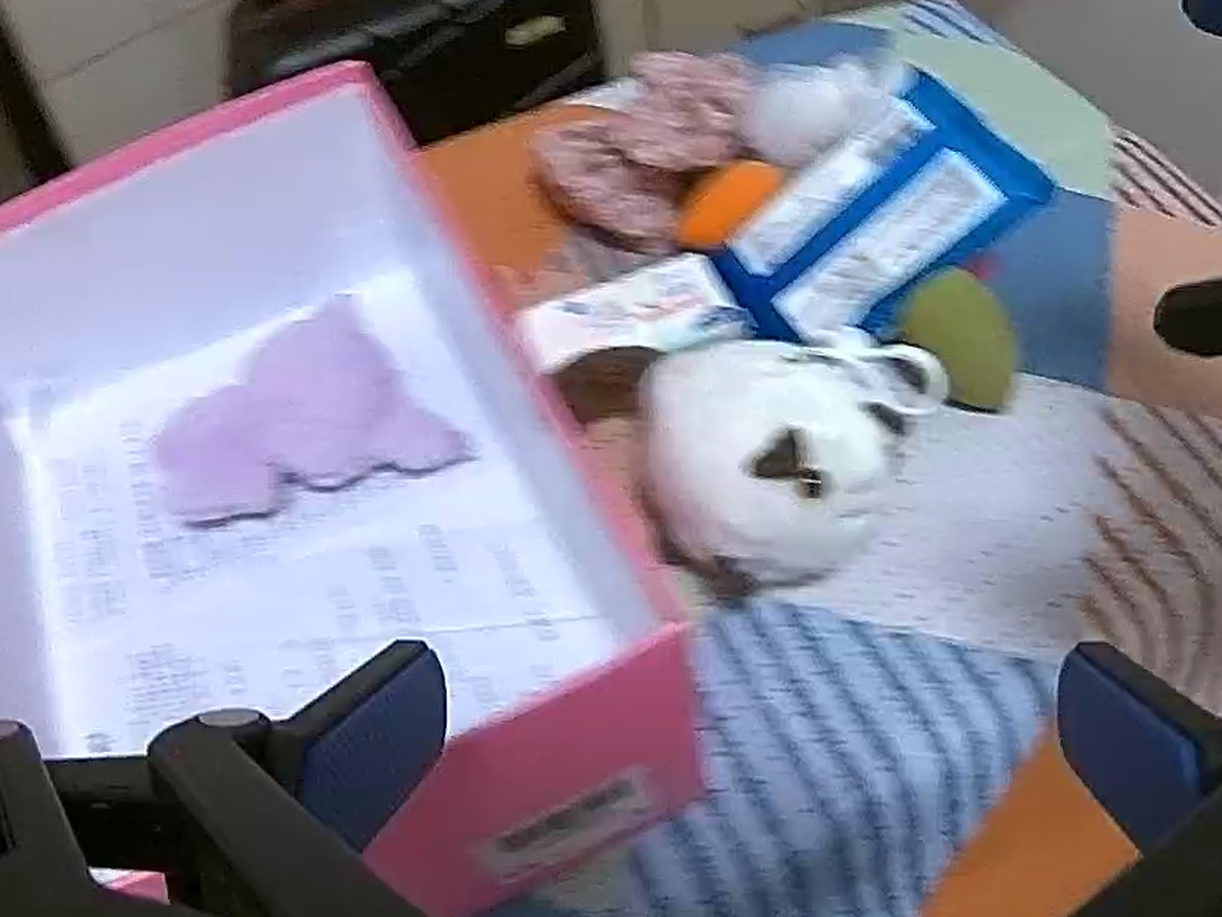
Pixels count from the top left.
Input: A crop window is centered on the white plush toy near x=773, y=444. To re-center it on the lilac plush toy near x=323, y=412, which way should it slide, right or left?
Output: Left
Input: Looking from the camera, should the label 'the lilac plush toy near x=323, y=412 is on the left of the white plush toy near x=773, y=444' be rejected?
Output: No
